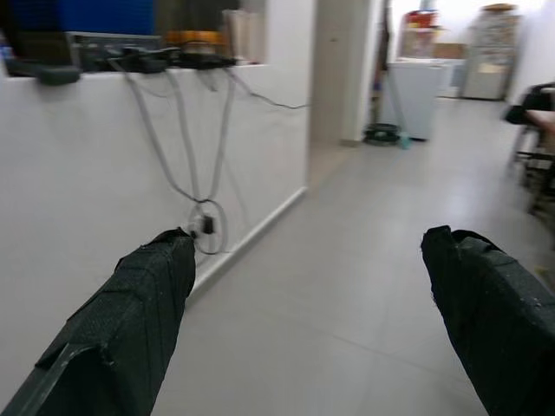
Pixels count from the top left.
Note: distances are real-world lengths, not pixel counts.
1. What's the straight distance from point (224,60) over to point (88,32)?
About 40.8 cm
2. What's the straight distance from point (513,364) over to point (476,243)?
About 2.9 cm
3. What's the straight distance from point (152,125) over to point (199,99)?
About 21.1 cm
